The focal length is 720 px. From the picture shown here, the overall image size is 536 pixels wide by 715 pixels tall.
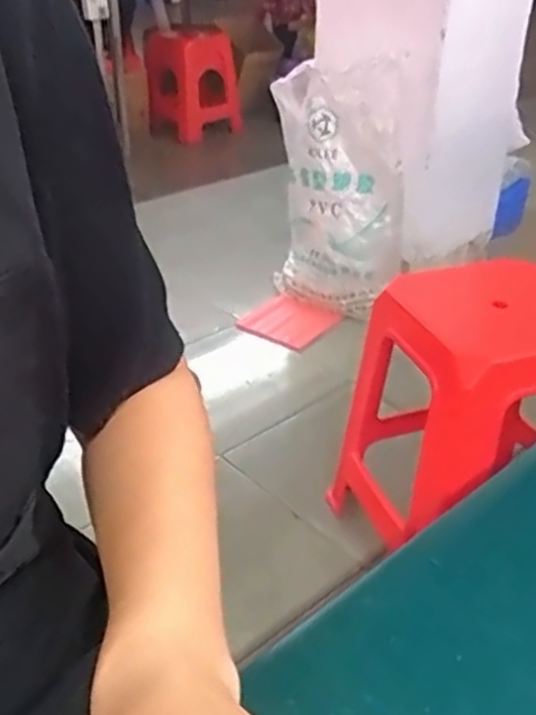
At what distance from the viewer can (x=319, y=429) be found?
1622mm

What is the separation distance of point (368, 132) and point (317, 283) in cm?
40.0

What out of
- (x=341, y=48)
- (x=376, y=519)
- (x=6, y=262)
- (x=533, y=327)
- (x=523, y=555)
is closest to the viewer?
(x=6, y=262)

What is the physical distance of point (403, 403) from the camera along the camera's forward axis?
1.561 meters

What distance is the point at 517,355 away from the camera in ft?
3.075

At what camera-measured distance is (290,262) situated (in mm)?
2010

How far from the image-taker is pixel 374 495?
1.147 metres

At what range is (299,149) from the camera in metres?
1.863

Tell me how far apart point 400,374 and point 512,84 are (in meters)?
0.912

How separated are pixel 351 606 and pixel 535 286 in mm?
852

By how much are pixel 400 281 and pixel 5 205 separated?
2.963 feet

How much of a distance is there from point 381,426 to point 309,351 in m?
0.503

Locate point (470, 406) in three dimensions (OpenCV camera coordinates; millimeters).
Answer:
(264, 63, 941)

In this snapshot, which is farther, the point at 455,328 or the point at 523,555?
the point at 455,328

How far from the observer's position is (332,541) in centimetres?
130.5

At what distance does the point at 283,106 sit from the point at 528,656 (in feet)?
5.762

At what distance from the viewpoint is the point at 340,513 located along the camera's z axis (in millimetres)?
1360

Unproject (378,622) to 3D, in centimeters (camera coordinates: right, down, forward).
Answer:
(4.6, 10.9, 29.5)

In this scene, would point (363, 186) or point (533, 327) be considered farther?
point (363, 186)

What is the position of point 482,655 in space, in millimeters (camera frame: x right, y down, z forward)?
(84, 117, 284)

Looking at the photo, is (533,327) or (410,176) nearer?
(533,327)

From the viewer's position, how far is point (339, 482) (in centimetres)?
136.5

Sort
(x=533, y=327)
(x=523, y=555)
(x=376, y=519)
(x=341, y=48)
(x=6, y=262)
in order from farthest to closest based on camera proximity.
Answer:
(x=341, y=48) > (x=376, y=519) > (x=533, y=327) > (x=523, y=555) > (x=6, y=262)
